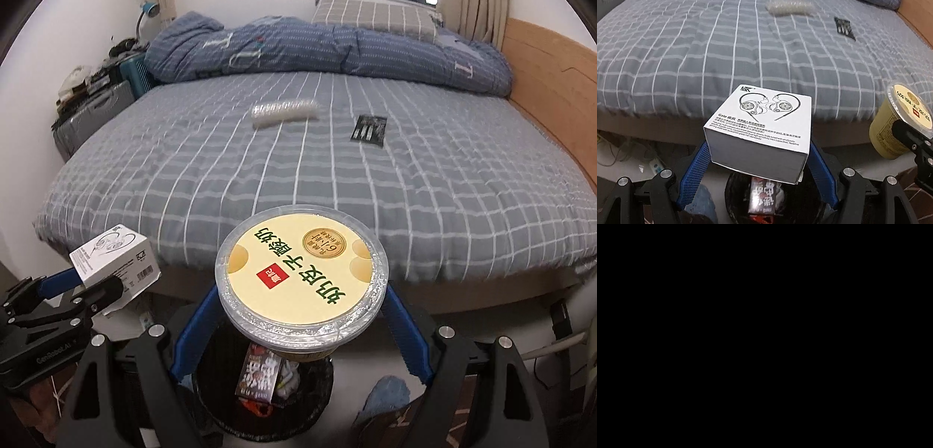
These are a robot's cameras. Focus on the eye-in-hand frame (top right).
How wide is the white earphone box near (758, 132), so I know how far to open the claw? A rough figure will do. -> I'd put it at 69 millimeters.
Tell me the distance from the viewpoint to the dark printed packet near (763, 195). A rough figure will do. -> It's 494 millimeters away.
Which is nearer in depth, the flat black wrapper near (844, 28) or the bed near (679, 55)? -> The bed, I think.
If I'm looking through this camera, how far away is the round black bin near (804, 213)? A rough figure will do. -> It's roughly 392 millimeters from the lens.
